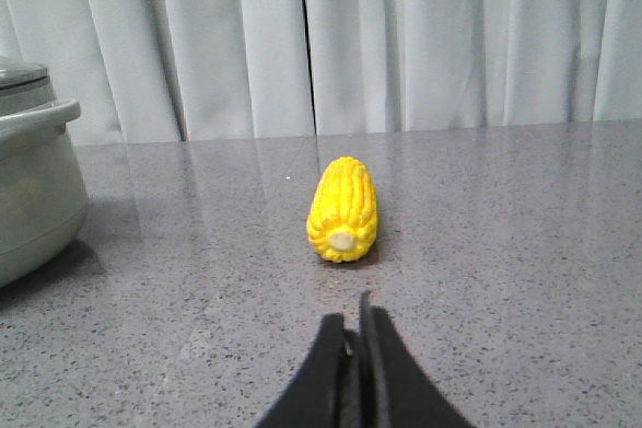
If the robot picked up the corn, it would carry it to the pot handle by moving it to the left in the frame.
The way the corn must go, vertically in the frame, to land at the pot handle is up.
